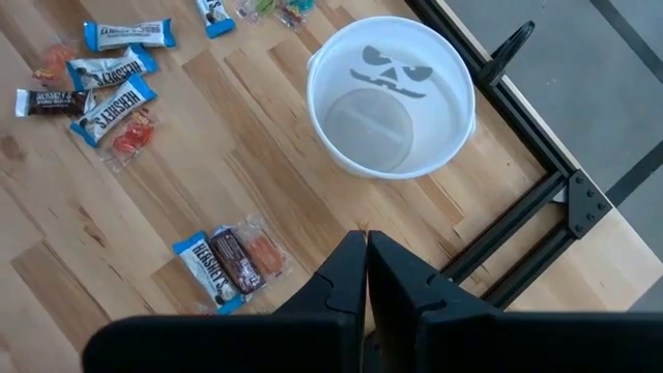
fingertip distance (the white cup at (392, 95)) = 12.8 inches
